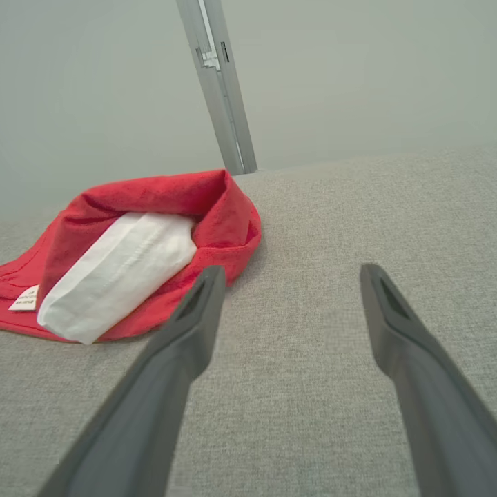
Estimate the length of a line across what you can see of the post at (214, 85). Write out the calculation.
Actual size ≈ 6.9 cm
Edges: (202, 89), (237, 80)
Size in the image = √((237 - 202)² + (89 - 80)²) = 36 px
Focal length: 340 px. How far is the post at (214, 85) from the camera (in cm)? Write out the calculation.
Distance = focal length · actual size / size in the image = 340 · 6.9 / 36 = 65.2 cm
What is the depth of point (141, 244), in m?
0.216
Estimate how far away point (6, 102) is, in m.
0.666
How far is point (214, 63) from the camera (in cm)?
62.2
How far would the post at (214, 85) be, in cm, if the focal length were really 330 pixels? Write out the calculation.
Distance = focal length · actual size / size in the image = 330 · 6.9 / 36 = 63.2 cm
